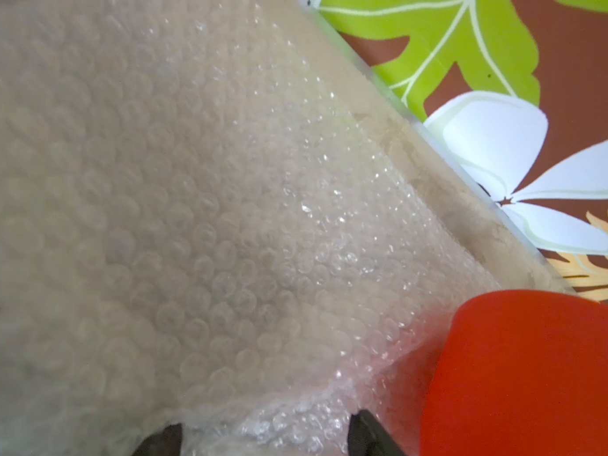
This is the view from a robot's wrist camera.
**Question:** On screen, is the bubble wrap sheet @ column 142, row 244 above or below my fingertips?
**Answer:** Above.

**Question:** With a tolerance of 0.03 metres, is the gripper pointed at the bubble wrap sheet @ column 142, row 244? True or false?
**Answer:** False.

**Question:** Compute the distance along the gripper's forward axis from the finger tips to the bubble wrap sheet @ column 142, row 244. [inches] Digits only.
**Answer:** 1.2

